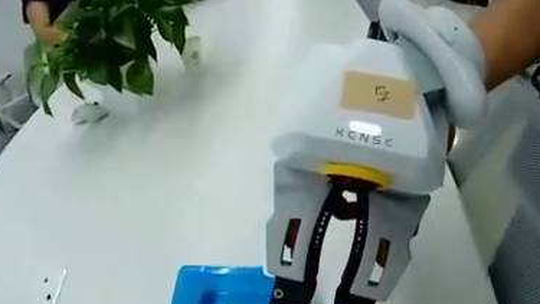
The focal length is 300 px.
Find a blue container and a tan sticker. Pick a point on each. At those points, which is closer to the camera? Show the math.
Blue container: at (218, 298), depth ~ 30.5 cm
Tan sticker: at (367, 92), depth ~ 9.6 cm
Depths: 9.6 < 30.5
Answer: tan sticker
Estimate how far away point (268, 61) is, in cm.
72.4
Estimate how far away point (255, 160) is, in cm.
46.1
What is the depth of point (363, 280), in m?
0.153
